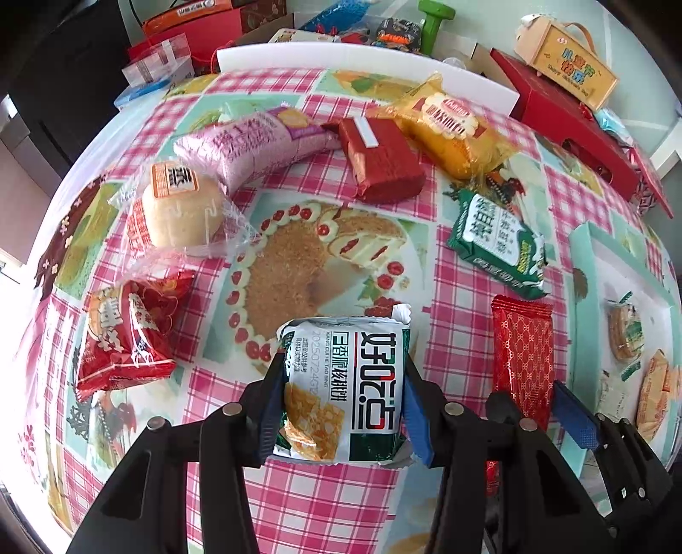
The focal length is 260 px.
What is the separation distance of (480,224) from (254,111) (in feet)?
0.69

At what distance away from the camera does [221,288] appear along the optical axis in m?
0.14

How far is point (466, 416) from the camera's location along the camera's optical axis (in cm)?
7.1

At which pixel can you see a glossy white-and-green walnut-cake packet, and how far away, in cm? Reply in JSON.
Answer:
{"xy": [345, 384], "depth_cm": 9.7}

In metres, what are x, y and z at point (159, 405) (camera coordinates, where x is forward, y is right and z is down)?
(0.118, -0.107, 0.066)

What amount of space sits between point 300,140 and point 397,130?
0.07 meters

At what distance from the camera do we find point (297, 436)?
0.09 metres

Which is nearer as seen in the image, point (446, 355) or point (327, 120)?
point (446, 355)

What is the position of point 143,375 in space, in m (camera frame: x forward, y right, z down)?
(0.087, -0.087, 0.036)

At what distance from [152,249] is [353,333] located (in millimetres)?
102

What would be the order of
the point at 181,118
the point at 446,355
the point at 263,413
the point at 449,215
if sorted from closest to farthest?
the point at 263,413 → the point at 446,355 → the point at 449,215 → the point at 181,118

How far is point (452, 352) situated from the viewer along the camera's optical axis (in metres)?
0.14

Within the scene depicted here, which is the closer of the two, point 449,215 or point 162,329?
point 162,329

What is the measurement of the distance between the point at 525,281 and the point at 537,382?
0.06m

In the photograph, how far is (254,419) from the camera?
7.3cm

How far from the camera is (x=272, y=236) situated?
153 mm

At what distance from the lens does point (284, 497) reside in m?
0.11

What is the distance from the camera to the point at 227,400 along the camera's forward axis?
122mm
